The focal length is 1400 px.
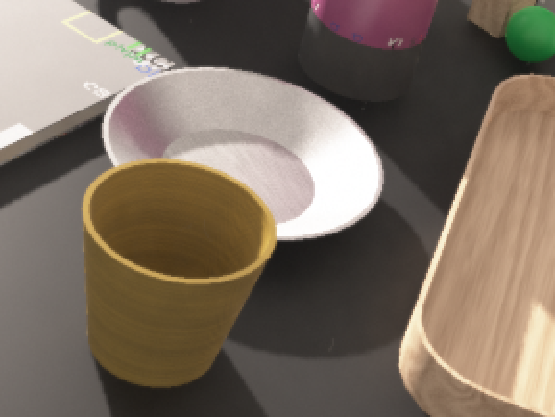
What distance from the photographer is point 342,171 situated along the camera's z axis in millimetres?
800

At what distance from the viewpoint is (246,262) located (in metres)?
0.660

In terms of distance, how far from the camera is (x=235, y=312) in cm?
63.9

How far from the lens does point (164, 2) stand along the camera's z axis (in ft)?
3.040

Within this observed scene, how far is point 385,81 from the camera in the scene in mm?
881
